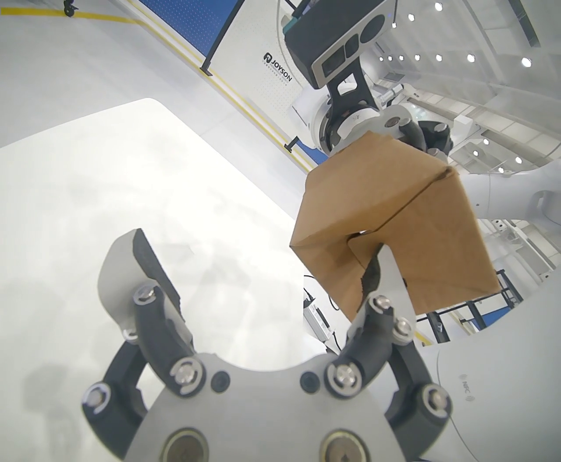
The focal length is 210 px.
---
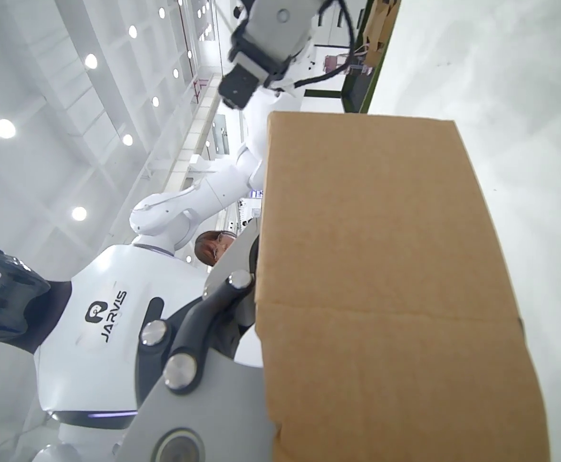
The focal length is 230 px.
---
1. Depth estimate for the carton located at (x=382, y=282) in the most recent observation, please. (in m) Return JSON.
{"estimate_m": 0.060}
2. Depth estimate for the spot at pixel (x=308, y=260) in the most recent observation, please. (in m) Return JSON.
{"estimate_m": 0.063}
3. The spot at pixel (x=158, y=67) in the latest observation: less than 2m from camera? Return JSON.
{"estimate": false}
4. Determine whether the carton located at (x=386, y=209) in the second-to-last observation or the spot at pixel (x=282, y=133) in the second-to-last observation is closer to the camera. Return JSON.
{"estimate": "carton located at (x=386, y=209) in the second-to-last observation"}
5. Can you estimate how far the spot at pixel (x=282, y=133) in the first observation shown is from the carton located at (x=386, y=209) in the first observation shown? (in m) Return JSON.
{"estimate_m": 3.163}
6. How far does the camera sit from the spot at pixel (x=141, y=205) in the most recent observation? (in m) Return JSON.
{"estimate_m": 0.502}
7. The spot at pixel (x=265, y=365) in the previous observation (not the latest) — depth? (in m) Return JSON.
{"estimate_m": 0.360}
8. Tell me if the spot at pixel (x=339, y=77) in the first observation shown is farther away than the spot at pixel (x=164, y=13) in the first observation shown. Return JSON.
{"estimate": false}
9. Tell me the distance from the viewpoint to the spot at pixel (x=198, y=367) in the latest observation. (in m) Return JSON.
{"estimate_m": 0.058}
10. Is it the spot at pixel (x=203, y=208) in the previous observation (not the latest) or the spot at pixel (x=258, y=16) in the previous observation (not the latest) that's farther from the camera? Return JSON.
{"estimate": "spot at pixel (x=258, y=16) in the previous observation (not the latest)"}
